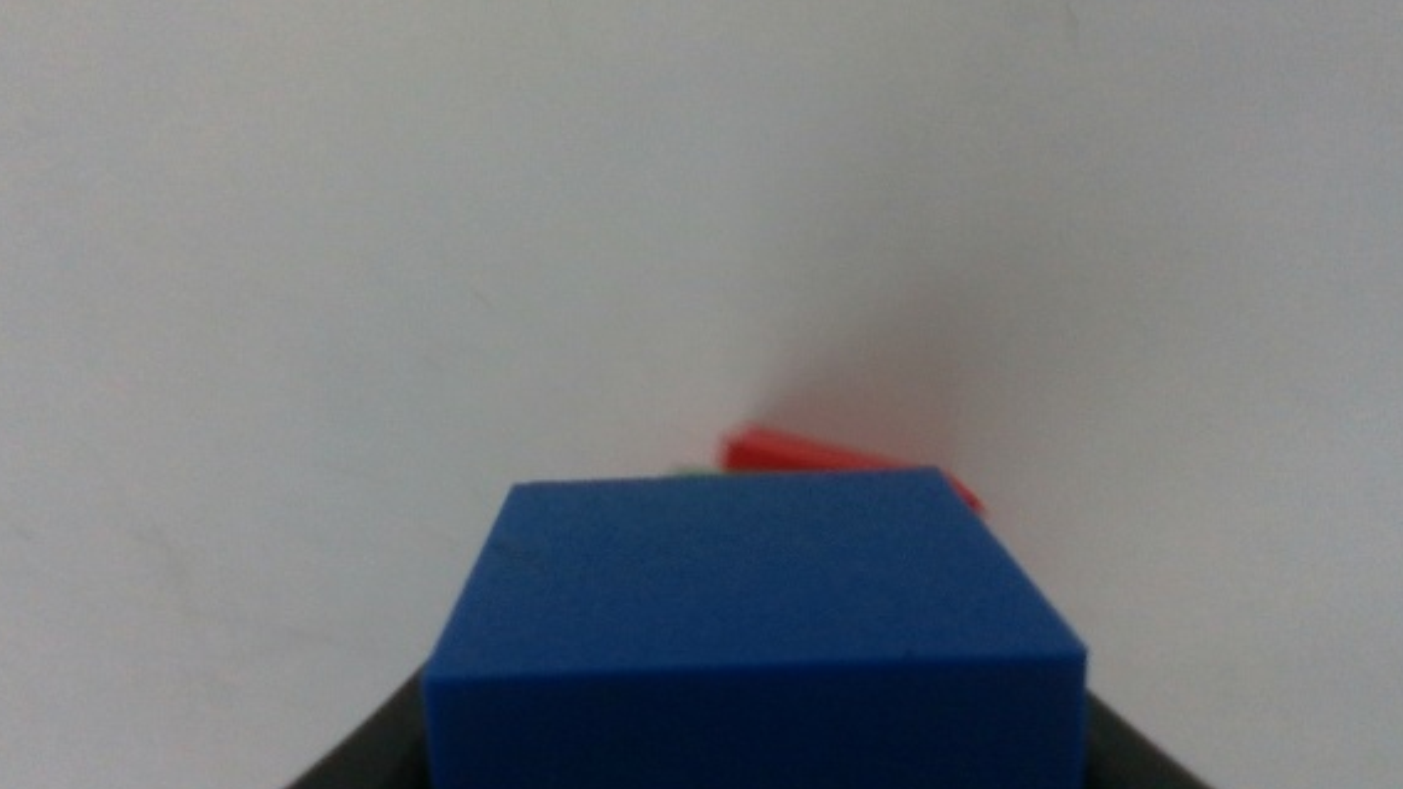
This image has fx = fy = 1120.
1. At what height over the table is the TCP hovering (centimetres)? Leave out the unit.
13.6
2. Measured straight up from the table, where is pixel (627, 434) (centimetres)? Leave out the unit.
0.0
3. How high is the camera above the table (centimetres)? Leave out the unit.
25.5
